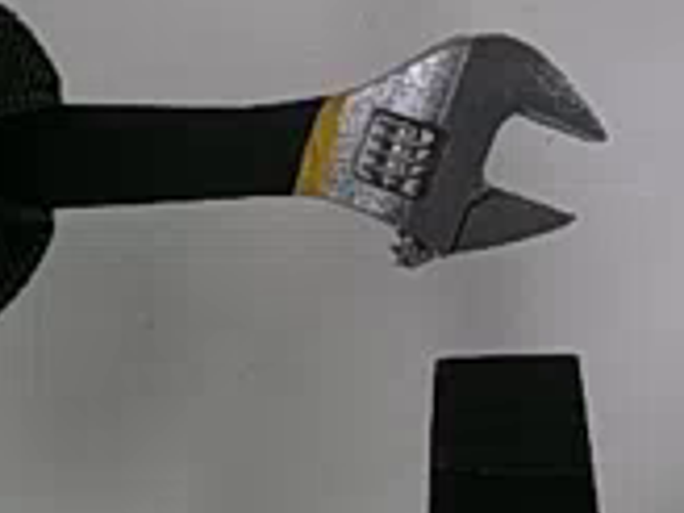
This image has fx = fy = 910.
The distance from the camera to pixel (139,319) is 31.1 centimetres.
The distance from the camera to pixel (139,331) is 31.2 centimetres.
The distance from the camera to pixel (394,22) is 30.6 centimetres.
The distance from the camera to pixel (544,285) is 36.3 centimetres.
